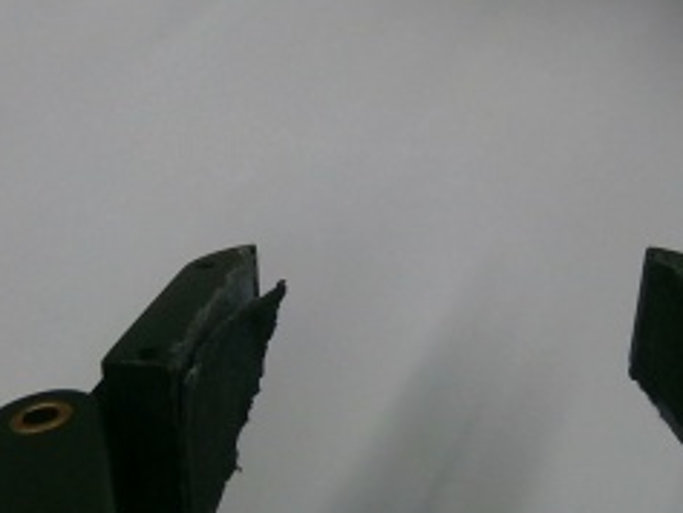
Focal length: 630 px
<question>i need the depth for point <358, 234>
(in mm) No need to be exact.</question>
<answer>221 millimeters</answer>
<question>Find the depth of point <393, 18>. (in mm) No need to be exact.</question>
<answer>291 millimeters</answer>
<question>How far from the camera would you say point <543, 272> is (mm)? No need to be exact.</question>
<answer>211 millimeters</answer>
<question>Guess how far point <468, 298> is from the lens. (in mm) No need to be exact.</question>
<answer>206 millimeters</answer>
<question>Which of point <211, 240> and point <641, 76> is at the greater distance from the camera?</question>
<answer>point <641, 76></answer>
